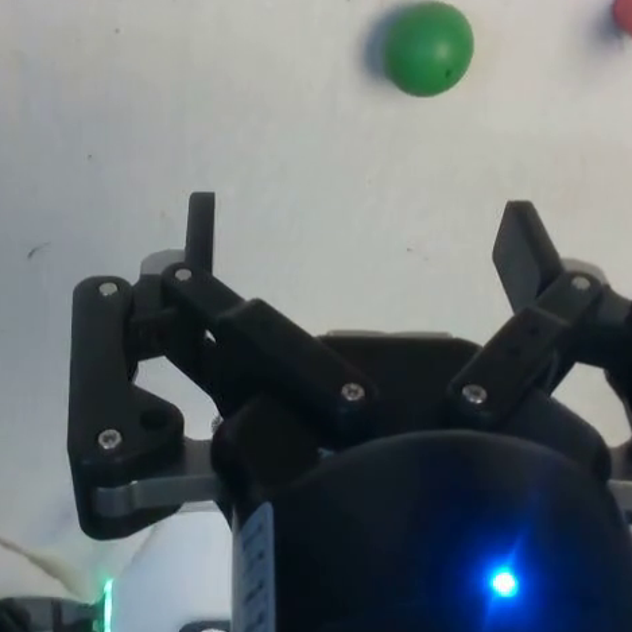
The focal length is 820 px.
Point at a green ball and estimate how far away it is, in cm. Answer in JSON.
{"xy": [427, 49], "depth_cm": 38.4}
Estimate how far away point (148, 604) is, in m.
0.745
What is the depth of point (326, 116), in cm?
44.1
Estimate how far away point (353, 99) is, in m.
0.436
